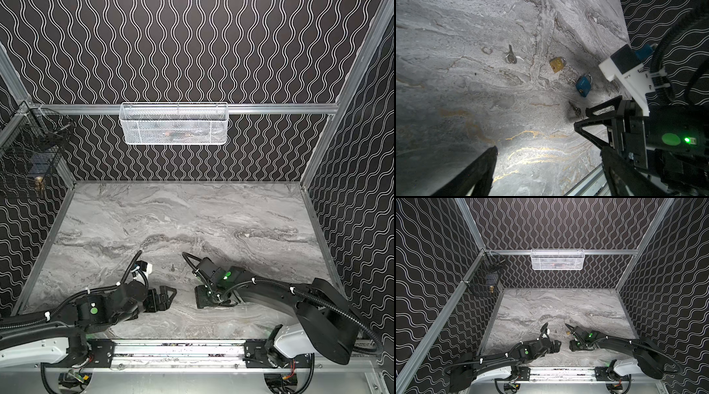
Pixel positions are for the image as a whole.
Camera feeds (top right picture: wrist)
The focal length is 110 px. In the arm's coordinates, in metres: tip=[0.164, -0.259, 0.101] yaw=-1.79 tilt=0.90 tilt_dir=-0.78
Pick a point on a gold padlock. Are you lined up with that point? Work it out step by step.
Gold padlock: pixel (557, 64)
Where the gripper would land if lowered vertically: (514, 141)
Gap right in the image ≈ 0.076 m
Gap up in the image ≈ 0.135 m
Image right, in the arm's axes = (cos(yaw), sin(yaw)) = (cos(-1.79), sin(-1.79)) = (-0.217, -0.976)
Image up, in the arm's axes = (-sin(yaw), cos(yaw)) = (0.976, -0.217)
Move = gap right * image right + gap up * image up = 0.076 * (-0.217, -0.976) + 0.135 * (0.976, -0.217) = (0.115, -0.103) m
New position = tip + move = (0.164, -0.259) + (0.115, -0.103) = (0.279, -0.362) m
Distance to move = sqrt(0.115^2 + (-0.103)^2) = 0.154 m
Lined up (within 0.02 m)? 0.154 >= 0.02, so no
